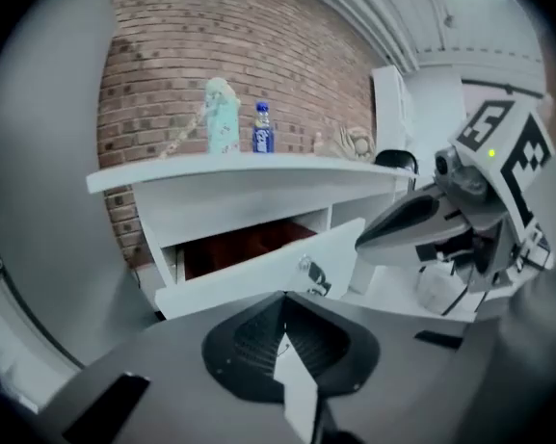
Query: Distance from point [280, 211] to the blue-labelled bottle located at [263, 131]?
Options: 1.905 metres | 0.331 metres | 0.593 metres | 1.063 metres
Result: 0.331 metres
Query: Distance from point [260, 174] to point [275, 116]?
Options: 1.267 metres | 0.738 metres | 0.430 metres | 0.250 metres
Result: 0.738 metres
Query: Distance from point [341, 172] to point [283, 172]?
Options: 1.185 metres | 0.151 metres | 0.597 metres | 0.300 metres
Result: 0.151 metres
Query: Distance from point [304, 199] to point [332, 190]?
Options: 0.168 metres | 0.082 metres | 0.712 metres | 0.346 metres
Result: 0.082 metres
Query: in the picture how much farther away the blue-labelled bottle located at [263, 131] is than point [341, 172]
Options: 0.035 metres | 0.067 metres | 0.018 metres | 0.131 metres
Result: 0.131 metres
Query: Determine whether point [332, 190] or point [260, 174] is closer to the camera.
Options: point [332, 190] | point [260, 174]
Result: point [260, 174]
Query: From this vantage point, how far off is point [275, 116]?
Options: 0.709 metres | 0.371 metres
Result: 0.709 metres
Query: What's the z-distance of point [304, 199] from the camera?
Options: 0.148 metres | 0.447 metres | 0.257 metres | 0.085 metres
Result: 0.257 metres
